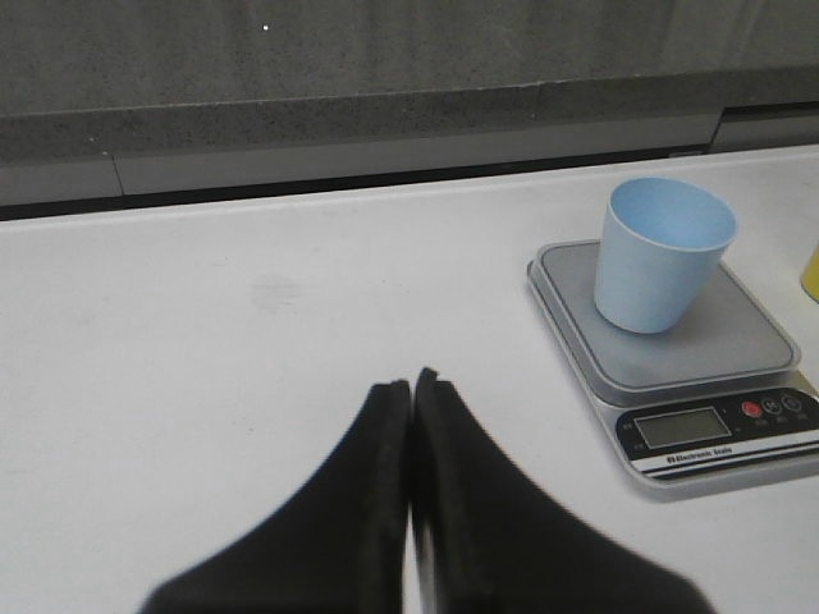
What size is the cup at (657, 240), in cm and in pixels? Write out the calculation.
Actual size: about 10.2 cm
Edges: (608, 320), (691, 185)
Size in pixels = sqrt((691 - 608)^2 + (320 - 185)^2) = 158 px
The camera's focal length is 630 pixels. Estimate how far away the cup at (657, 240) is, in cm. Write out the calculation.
Depth = focal length * actual size / size in pixels = 630 * 10.2 / 158 = 40.7 cm
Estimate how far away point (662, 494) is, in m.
0.374
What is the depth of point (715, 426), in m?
0.389
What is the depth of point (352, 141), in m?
0.574
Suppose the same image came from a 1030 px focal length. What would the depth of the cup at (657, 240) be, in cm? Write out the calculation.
Depth = focal length * actual size / size in pixels = 1030 * 10.2 / 158 = 66.5 cm
